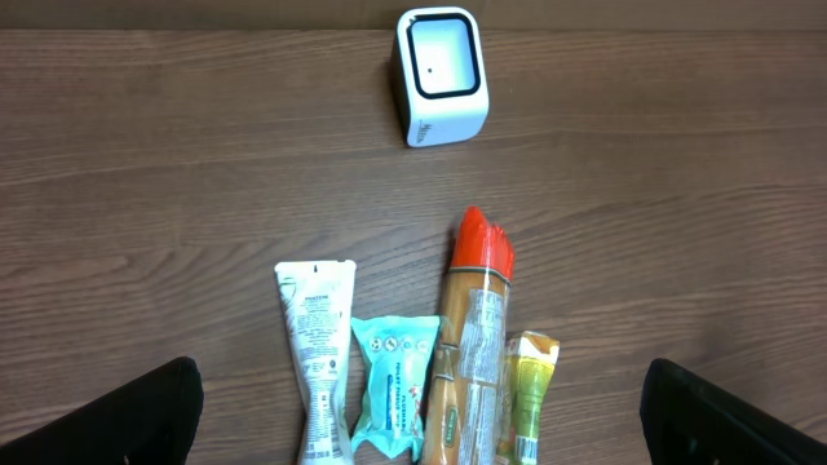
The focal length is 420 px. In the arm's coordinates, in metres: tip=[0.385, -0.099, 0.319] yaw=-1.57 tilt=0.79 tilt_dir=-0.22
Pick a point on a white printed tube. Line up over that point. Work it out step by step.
White printed tube: pixel (314, 282)
Where the gripper would land: (340, 371)
Gap right in the image ≈ -0.029 m
Gap up in the image ≈ 0.081 m
Image right, in the arm's axes = (cos(yaw), sin(yaw)) = (cos(-1.57), sin(-1.57)) = (0.001, -1.000)
Image up, in the arm's axes = (-sin(yaw), cos(yaw)) = (1.000, 0.001)
Move = gap right · image right + gap up · image up = -0.029 · (0.001, -1.000) + 0.081 · (1.000, 0.001) = (0.081, 0.029) m
Goal = tip + move = (0.385, -0.099) + (0.081, 0.029) = (0.466, -0.070) m
Distance to move = √(0.081² + 0.029²) = 0.086 m
Lined up before moving (within 0.02 m)? 0.086 ≥ 0.02, so no
